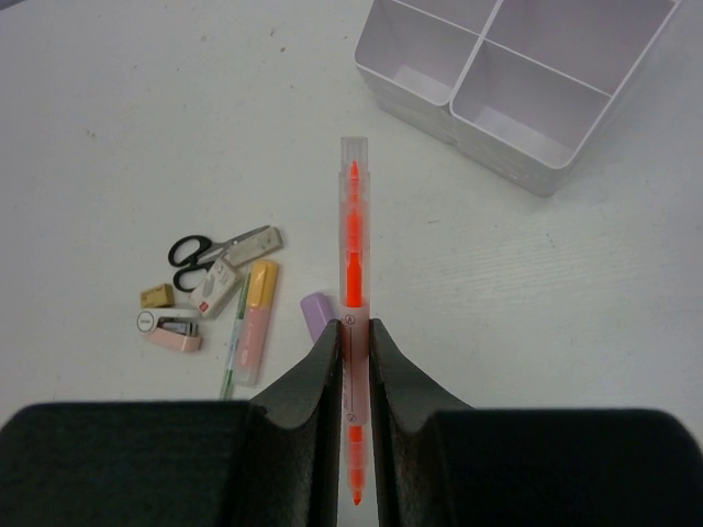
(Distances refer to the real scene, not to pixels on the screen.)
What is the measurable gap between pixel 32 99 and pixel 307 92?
1.326 feet

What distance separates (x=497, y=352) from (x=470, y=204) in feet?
0.412

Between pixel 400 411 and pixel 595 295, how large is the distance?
12.20 inches

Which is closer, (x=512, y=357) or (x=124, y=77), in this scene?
(x=512, y=357)

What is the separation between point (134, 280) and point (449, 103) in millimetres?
371

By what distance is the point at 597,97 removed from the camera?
10.63 inches

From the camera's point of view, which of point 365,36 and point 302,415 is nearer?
point 302,415

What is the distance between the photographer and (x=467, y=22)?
37.3 cm

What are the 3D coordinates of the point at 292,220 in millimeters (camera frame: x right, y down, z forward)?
(-65, -49, 419)

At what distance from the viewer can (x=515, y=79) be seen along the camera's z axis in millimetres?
310

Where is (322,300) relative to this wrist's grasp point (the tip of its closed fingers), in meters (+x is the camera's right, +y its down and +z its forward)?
(-0.032, 0.009, 0.233)

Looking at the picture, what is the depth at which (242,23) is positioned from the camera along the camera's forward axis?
1.569 feet

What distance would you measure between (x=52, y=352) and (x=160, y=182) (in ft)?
0.758

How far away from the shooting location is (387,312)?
1.236ft

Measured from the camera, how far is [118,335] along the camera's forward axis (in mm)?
461

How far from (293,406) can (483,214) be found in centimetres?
31.9

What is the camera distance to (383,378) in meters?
0.093

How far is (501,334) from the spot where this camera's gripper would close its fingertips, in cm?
23.0

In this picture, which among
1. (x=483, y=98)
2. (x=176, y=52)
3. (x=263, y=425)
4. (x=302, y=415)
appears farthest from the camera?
(x=176, y=52)

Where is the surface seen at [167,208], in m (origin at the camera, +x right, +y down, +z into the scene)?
(-0.210, -0.068, 0.468)

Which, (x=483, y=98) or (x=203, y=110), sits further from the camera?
(x=203, y=110)

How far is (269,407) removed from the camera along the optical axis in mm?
76

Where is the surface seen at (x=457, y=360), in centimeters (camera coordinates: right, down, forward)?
(7.9, 7.4, 35.3)

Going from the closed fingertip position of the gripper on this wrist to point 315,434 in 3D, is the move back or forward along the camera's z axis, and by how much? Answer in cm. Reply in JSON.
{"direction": "back", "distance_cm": 10.7}

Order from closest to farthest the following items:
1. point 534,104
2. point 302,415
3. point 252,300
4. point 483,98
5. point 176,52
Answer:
point 302,415 < point 534,104 < point 483,98 < point 252,300 < point 176,52

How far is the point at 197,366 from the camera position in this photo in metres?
0.426

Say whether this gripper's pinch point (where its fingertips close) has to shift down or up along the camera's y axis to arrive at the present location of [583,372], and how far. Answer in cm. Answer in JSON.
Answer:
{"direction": "down", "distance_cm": 5.9}
